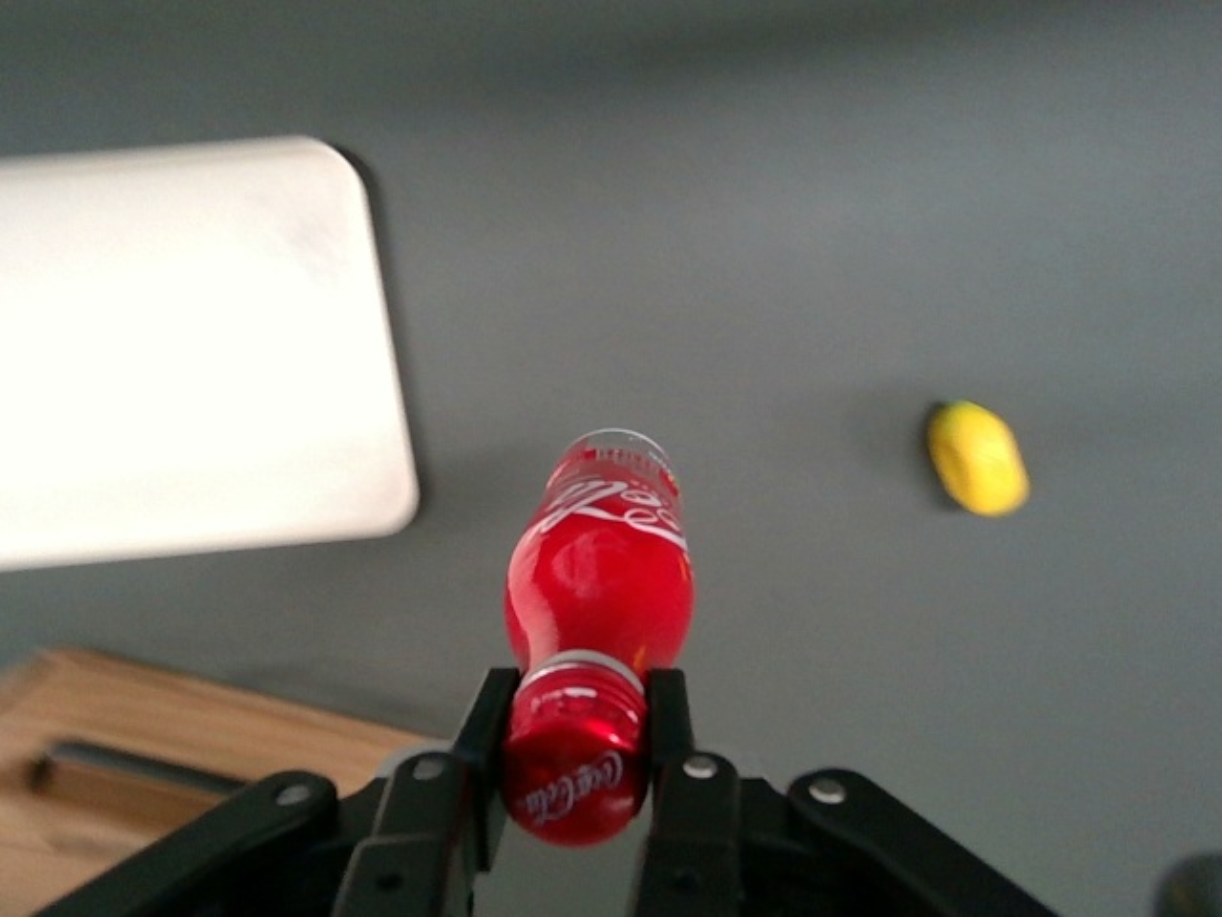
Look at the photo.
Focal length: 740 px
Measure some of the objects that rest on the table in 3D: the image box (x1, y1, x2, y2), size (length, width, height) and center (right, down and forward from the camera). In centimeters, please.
- yellow lemon: [928, 401, 1029, 516]; [7.9, 4.9, 4.6]; [25.1, -0.3, 51.0] cm

